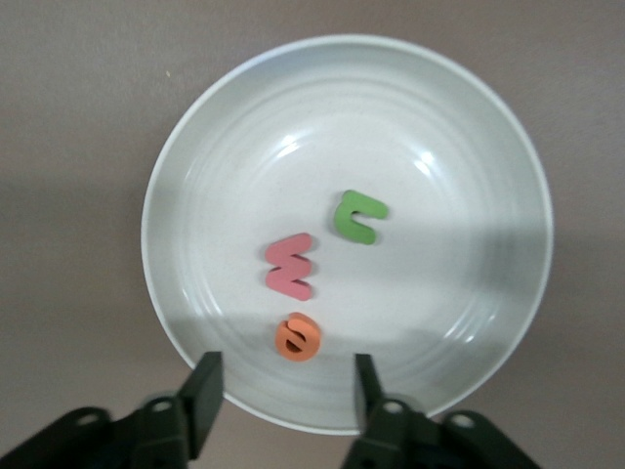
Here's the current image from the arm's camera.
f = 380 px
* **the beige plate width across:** 19.7 centimetres
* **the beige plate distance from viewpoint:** 18.4 centimetres
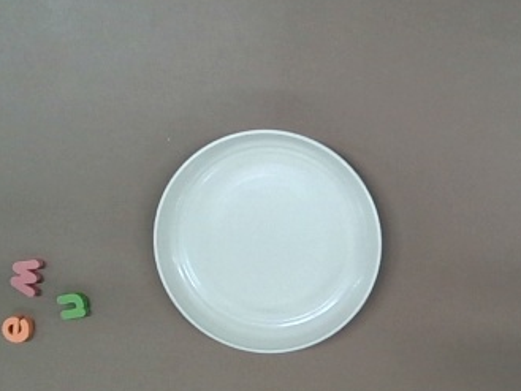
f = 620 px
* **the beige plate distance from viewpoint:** 55.4 centimetres
